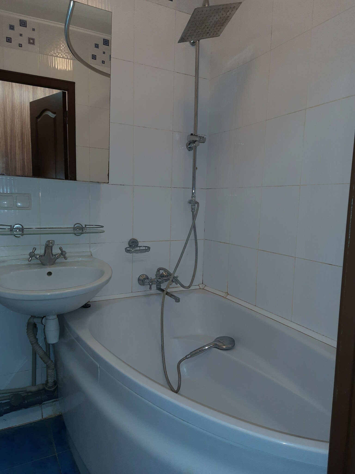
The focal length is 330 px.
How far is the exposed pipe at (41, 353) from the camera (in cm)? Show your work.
Opposite edges: (30, 317), (54, 389)
Actual size ≈ 38.0 cm
Size in pixels = √((54 − 30)² + (389 − 317)²) = 76 px
Depth = focal length × actual size / size in pixels = 330 × 38.0 / 76 = 165.0 cm
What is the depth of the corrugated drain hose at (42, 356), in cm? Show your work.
Opposite edges: (29, 317), (54, 389)
Actual size ≈ 38.0 cm
Size in pixels = √((54 − 29)² + (389 − 317)²) = 76 px
Depth = focal length × actual size / size in pixels = 330 × 38.0 / 76 = 165.0 cm
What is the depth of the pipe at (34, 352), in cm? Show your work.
Opposite edges: (35, 325), (33, 386)
Actual size ≈ 31.7 cm
Size in pixels = √((35 − 33)² + (386 − 325)²) = 61 px
Depth = focal length × actual size / size in pixels = 330 × 31.7 / 61 = 171.5 cm
